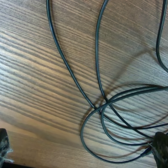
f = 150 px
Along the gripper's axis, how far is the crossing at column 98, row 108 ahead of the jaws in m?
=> about 0.115 m
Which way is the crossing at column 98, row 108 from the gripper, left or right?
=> right
